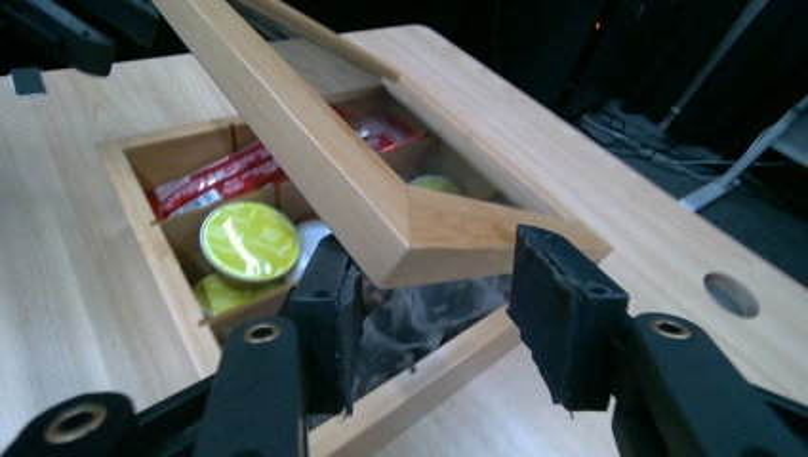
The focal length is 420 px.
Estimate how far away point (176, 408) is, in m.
0.060
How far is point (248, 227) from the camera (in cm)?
23.2
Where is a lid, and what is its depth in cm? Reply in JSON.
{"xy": [248, 233], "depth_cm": 23.0}
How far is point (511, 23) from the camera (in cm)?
156.0
